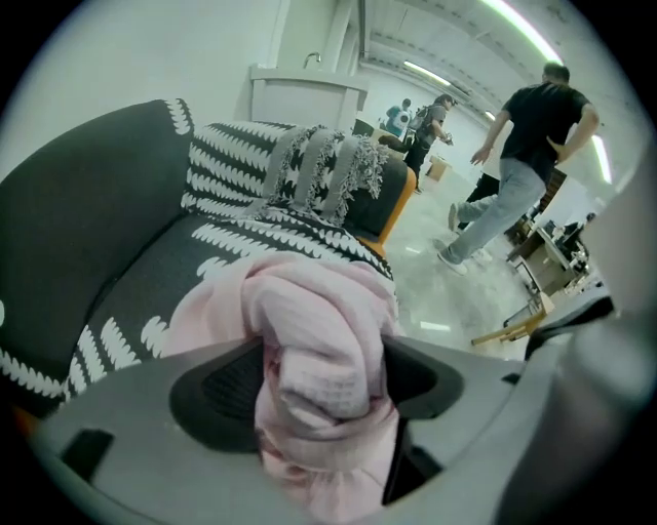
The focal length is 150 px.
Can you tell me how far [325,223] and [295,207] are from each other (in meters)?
0.08

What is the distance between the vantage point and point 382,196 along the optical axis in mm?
307

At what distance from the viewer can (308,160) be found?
0.27m

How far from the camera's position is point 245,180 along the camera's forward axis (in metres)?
0.31

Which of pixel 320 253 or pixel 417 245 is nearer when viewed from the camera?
pixel 320 253

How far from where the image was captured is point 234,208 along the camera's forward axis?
0.31 meters

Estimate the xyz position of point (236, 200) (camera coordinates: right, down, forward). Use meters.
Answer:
(-0.223, -0.156, 0.336)

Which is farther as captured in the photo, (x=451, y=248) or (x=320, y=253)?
(x=451, y=248)

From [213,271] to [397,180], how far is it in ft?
1.26

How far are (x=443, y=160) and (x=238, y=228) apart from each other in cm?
514.8

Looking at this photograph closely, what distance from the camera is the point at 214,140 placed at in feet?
0.84

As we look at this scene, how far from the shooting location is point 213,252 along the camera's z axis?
9.09 inches

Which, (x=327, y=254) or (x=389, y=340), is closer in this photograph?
(x=389, y=340)

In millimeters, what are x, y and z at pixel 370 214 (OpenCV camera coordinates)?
(100, -112, 342)

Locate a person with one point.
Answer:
(523, 153)

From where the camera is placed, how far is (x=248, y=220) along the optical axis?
28.9 cm

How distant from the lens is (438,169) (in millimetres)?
3214

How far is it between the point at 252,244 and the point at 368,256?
215 millimetres
